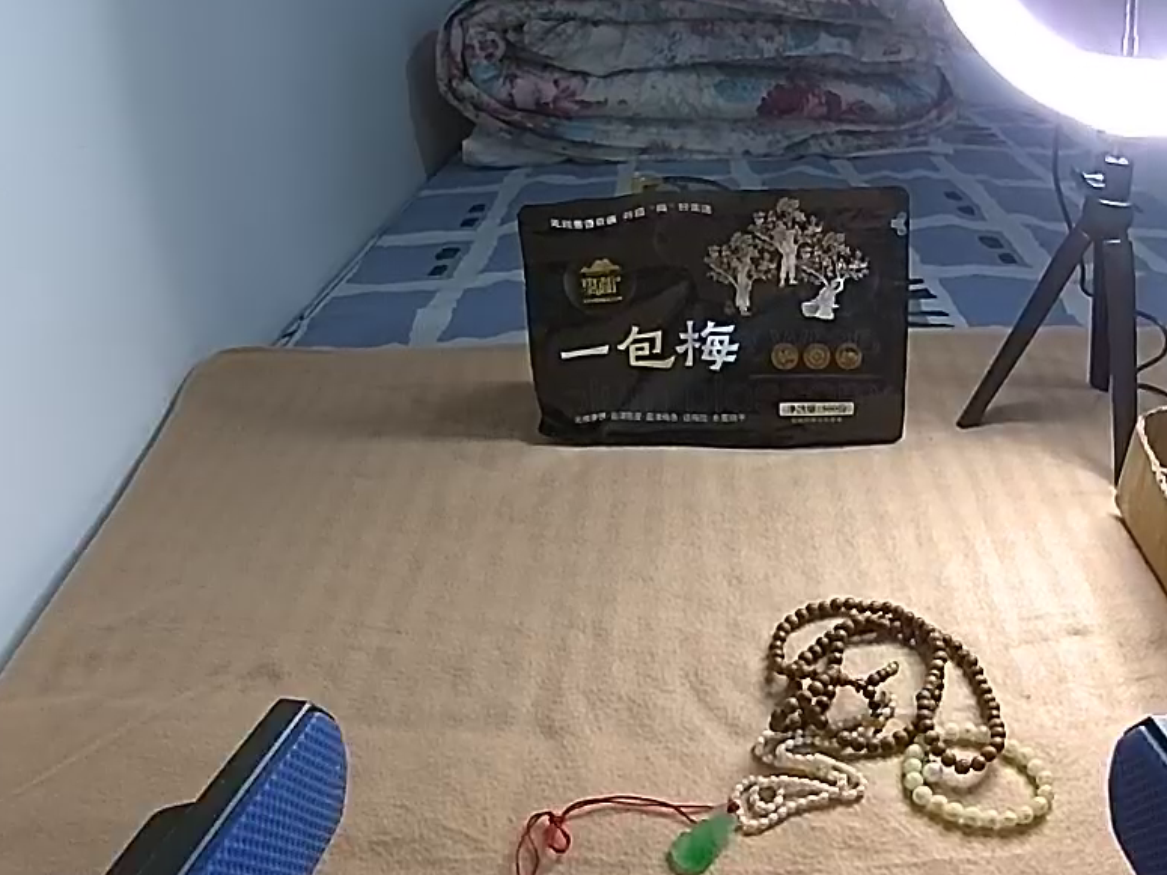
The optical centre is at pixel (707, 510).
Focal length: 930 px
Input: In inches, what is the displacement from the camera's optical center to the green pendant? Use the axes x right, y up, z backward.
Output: (-0.1, -5.9, -13.4)
